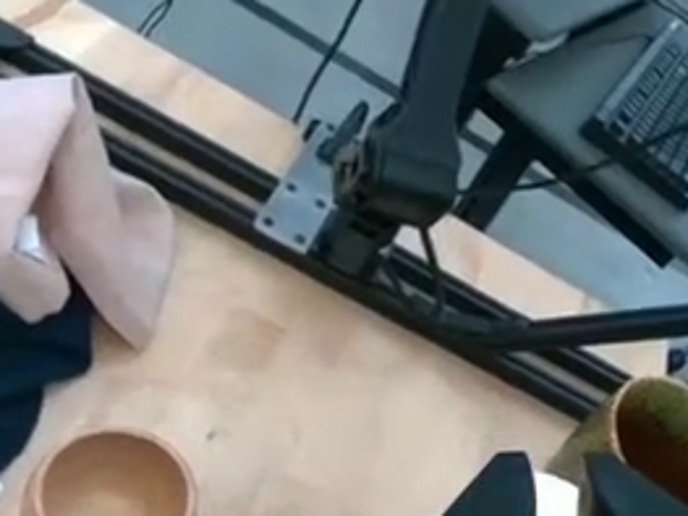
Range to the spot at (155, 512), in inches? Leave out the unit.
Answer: 21.2
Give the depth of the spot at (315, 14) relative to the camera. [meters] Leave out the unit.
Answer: 2.668
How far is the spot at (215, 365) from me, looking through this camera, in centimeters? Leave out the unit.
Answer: 66.4
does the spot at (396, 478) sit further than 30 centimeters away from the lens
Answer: Yes
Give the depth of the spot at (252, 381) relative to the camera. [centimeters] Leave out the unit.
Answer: 66.6
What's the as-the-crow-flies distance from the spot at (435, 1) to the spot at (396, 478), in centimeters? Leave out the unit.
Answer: 36.4
